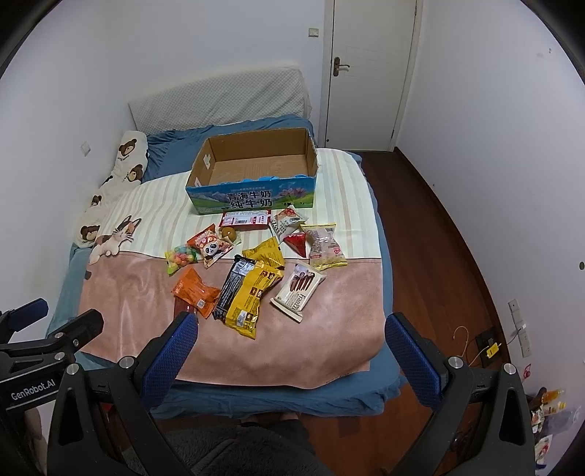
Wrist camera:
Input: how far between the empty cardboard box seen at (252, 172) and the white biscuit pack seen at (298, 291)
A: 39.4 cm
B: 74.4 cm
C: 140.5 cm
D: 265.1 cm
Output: A
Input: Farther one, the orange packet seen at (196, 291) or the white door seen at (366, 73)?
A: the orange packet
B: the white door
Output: B
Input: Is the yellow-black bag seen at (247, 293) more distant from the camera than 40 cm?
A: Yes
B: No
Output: A
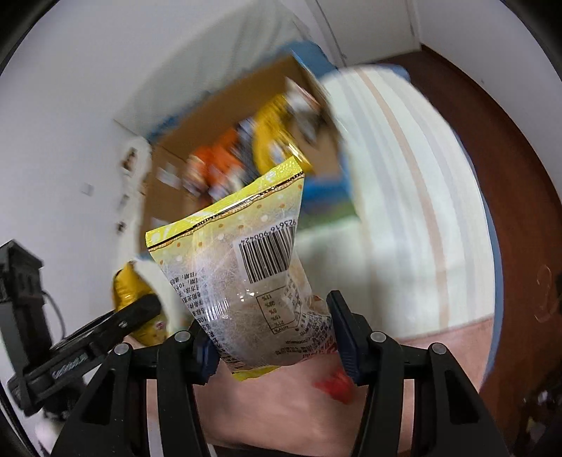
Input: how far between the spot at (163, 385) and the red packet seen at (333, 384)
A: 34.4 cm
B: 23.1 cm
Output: B
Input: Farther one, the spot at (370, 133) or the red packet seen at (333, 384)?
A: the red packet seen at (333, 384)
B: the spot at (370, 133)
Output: B
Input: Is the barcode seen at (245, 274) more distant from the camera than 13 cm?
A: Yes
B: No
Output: B
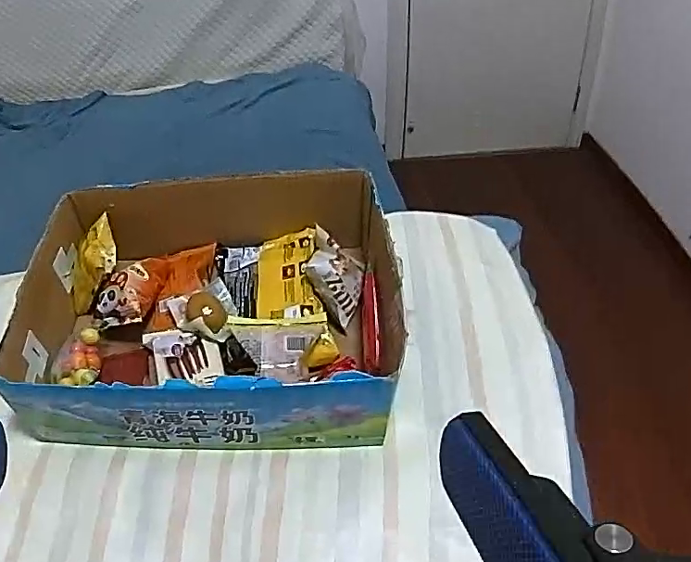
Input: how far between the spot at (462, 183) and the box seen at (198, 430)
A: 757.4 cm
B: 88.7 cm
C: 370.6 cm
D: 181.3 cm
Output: D
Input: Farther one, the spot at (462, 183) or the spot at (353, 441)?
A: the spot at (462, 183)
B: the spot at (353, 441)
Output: A
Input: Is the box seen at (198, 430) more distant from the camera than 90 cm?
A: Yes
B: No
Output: B
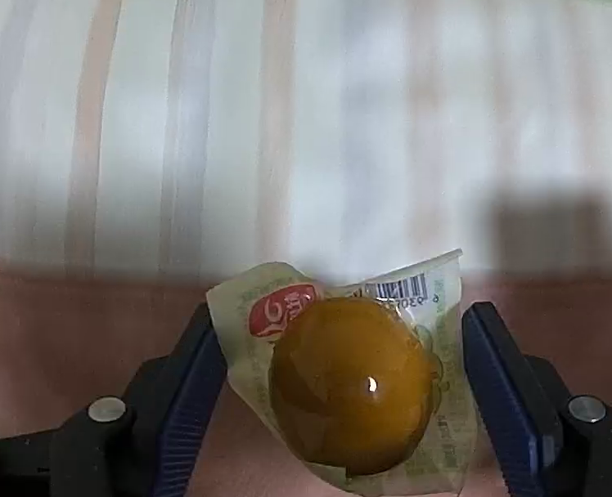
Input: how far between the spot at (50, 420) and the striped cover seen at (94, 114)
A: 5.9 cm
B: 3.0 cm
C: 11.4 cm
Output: C
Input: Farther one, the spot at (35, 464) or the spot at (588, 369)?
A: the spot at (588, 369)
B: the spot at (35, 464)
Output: A
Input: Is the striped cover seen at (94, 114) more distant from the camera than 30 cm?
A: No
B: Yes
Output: A
